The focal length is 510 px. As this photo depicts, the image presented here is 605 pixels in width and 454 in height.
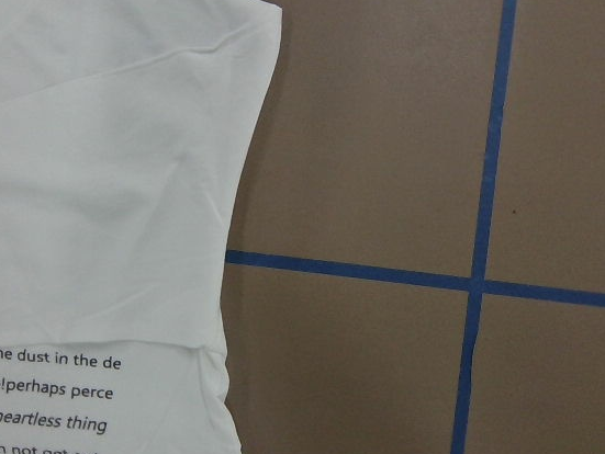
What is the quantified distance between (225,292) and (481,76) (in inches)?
9.76

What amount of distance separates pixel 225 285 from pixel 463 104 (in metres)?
0.221

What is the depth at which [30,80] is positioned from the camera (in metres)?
0.376

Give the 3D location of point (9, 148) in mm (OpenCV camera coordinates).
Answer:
(-219, -59, 374)

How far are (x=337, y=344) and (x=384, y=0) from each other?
0.259 metres

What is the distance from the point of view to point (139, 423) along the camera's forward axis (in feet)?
1.213

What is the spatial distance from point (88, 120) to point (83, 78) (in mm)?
32

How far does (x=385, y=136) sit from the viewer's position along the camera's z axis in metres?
0.376

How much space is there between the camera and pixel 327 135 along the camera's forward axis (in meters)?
0.376

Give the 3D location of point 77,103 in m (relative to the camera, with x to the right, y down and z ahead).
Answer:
(-0.169, -0.093, 0.375)

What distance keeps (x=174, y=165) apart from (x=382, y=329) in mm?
196

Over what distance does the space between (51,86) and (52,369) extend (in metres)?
0.211

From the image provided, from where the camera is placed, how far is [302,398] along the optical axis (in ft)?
1.233

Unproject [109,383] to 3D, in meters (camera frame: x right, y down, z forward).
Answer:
(-0.141, 0.114, 0.371)

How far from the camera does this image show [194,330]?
370mm

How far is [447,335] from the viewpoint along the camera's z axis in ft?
1.229

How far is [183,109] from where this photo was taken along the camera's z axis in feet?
1.227

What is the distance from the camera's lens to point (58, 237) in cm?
37.3
